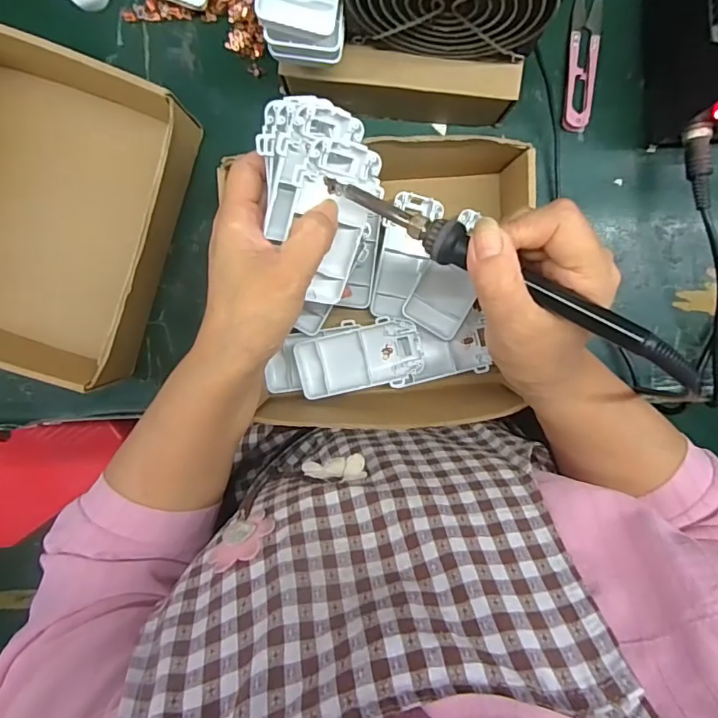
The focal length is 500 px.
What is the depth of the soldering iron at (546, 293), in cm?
25.6
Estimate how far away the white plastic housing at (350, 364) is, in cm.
37.9
